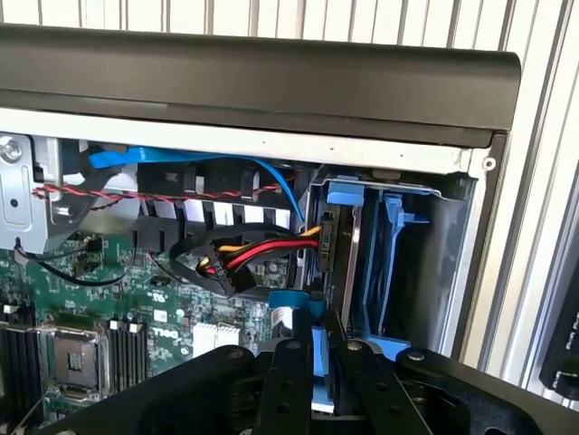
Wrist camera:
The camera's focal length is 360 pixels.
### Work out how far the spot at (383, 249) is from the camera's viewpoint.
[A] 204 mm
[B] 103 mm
A

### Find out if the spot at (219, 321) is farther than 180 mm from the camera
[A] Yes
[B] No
A

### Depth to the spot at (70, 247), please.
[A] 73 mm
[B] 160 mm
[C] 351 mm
C

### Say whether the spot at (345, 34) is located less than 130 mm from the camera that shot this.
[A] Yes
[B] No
B

